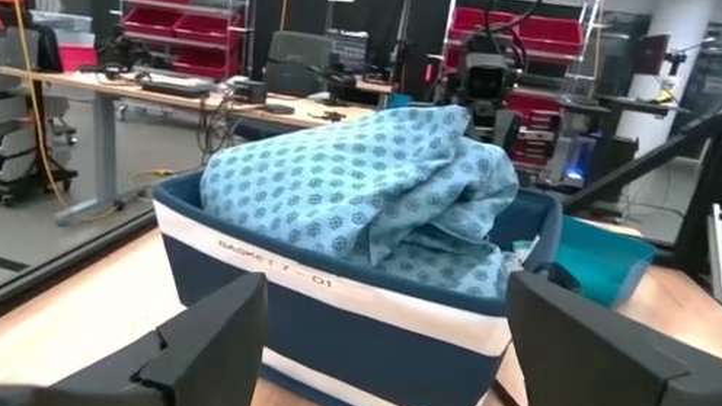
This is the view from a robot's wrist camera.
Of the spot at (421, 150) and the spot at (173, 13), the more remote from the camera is the spot at (173, 13).
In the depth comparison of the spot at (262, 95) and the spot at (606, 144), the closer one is the spot at (262, 95).
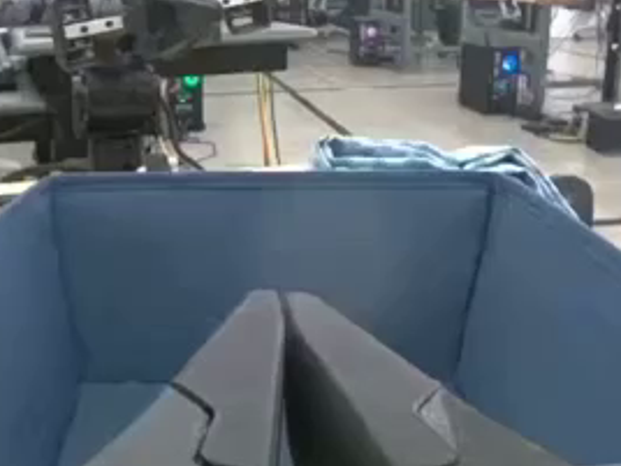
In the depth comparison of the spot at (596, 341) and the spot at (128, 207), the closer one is the spot at (596, 341).
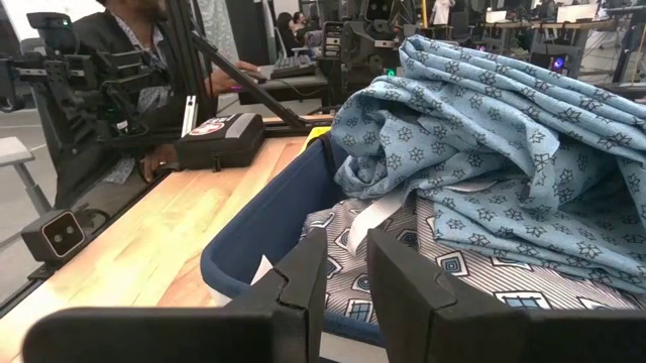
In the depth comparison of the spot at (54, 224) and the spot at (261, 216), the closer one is the spot at (261, 216).
